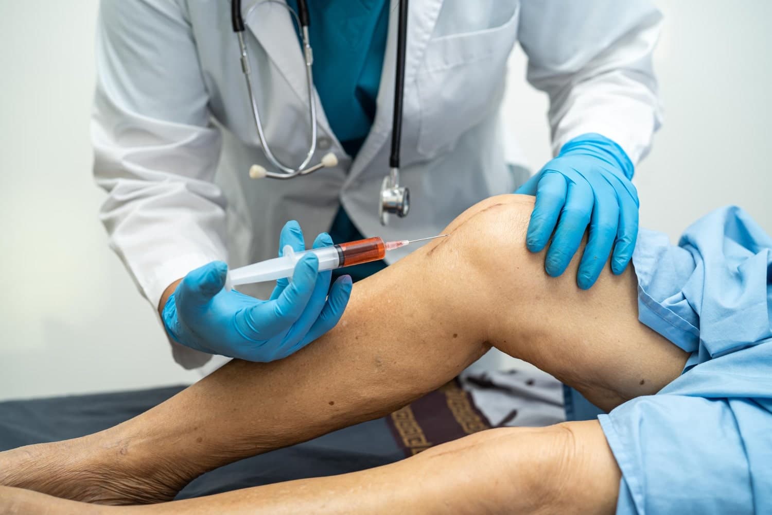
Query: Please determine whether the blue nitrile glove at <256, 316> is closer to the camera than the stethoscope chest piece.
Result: yes
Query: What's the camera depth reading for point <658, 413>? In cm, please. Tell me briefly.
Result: 69.7 cm, roughly.
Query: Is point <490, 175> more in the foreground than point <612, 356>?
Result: no
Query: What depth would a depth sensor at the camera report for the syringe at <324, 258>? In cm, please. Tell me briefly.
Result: It's roughly 74.1 cm from the lens.
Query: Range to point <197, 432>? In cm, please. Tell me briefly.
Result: It's roughly 79.2 cm from the lens.
